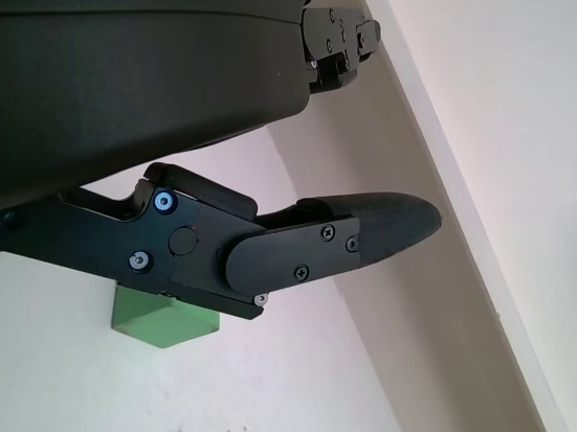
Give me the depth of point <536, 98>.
Its depth is about 56.2 centimetres.
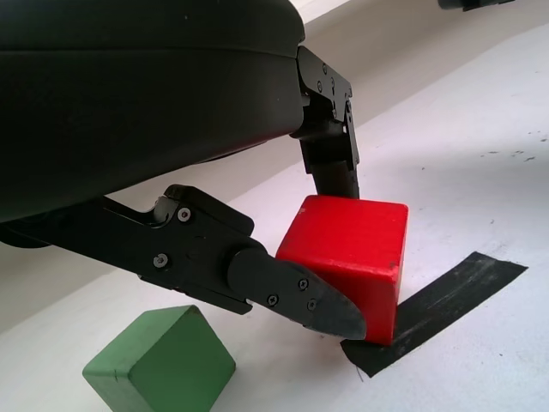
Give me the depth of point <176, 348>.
Its depth is about 14.8 centimetres.
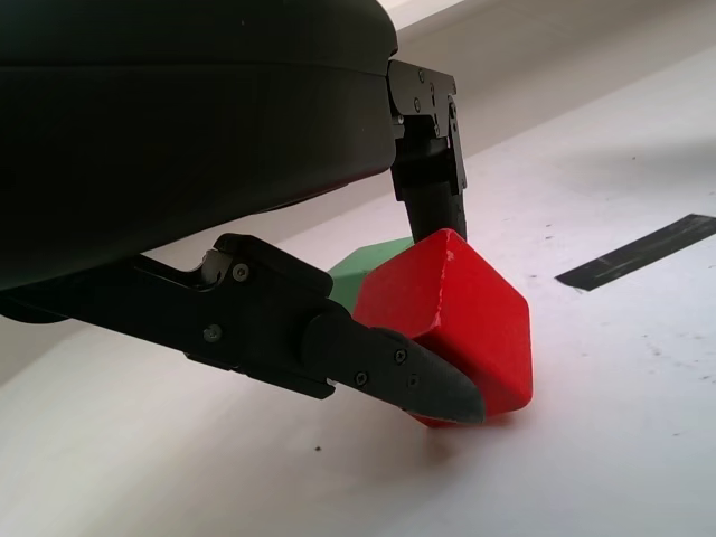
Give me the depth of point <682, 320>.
Its depth is about 16.4 centimetres.
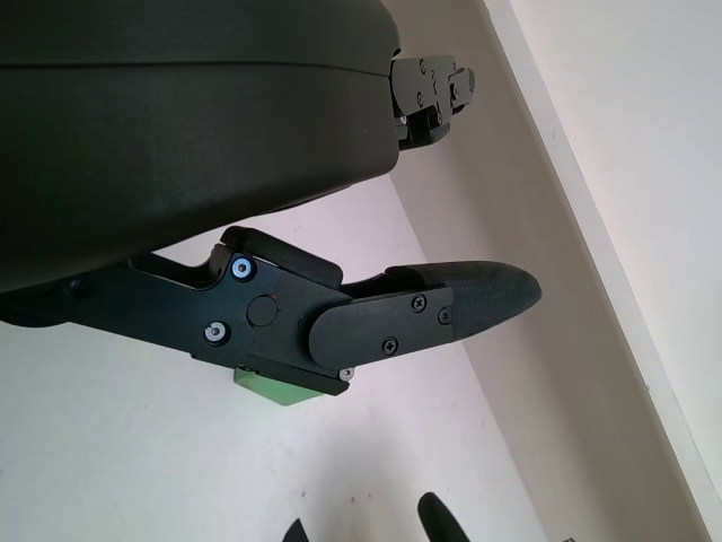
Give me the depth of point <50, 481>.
Its depth is about 15.9 centimetres.
